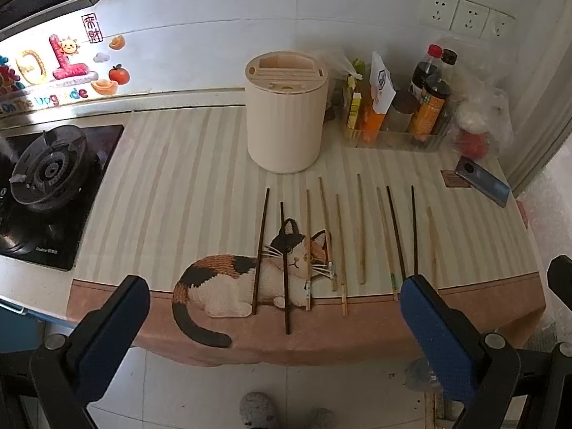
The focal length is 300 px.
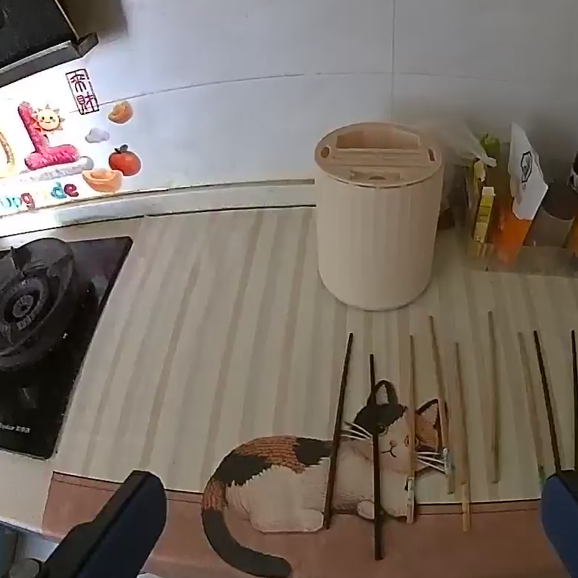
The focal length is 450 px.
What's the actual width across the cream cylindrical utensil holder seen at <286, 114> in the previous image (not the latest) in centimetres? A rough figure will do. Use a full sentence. Width-wise, the cream cylindrical utensil holder seen at <286, 114> in the previous image (not the latest) comes in at 14 centimetres.
